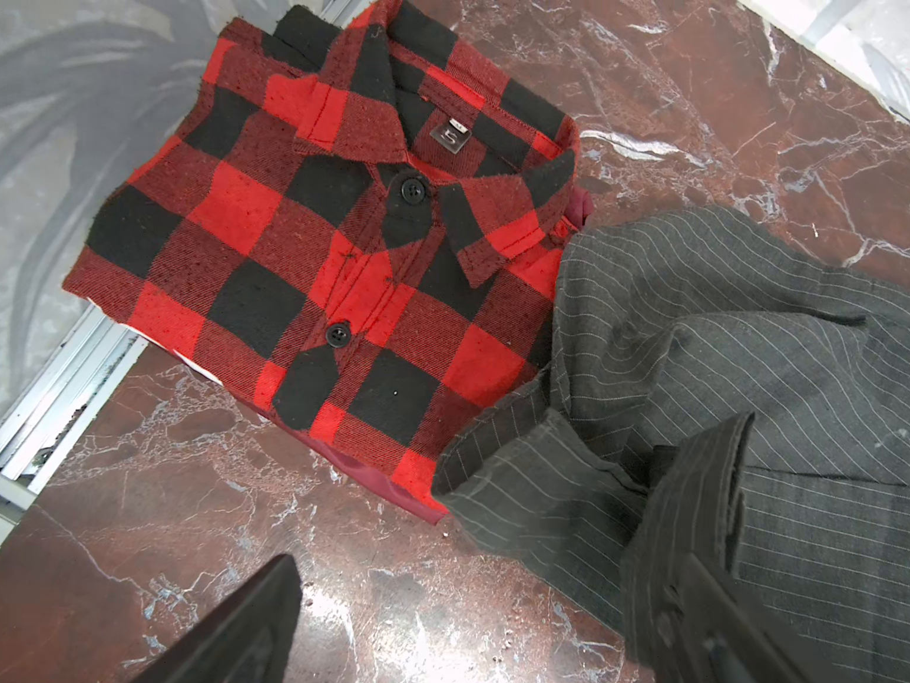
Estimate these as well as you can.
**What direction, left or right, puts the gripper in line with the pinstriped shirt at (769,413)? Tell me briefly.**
Right, as far as I can tell.

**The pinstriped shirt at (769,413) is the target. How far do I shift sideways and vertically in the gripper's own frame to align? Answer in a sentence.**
It's 207mm to the right and 79mm down in the gripper's frame.

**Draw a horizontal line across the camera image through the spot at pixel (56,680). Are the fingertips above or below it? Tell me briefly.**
The fingertips appear above the spot at pixel (56,680) in the camera image.

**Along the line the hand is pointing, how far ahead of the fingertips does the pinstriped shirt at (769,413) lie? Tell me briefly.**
Roughly 176mm.

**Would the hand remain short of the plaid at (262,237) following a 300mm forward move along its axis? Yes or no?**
no

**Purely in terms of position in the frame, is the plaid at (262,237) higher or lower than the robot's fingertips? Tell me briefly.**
In the frame, the plaid at (262,237) appears higher than the robot's fingertips.

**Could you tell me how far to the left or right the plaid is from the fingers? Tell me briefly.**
Roughly 119mm to the left for the plaid.

